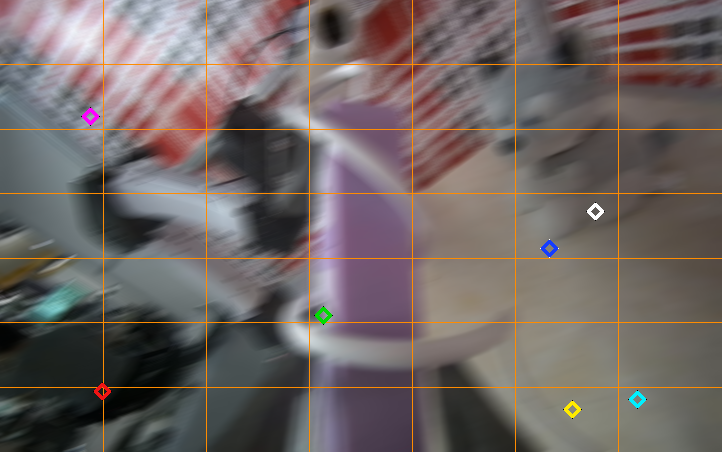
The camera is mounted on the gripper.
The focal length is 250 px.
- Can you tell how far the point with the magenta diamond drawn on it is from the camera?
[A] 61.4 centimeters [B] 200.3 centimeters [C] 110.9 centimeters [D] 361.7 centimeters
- A
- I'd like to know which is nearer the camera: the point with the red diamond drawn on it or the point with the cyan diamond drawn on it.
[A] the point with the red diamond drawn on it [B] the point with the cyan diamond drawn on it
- B
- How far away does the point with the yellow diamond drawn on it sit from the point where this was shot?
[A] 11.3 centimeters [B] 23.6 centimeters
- B
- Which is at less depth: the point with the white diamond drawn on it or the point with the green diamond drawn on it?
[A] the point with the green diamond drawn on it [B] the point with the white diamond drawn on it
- A
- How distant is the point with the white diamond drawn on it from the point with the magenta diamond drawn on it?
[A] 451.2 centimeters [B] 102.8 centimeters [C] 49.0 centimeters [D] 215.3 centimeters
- B
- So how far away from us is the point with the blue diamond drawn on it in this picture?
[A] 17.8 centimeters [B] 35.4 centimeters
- B
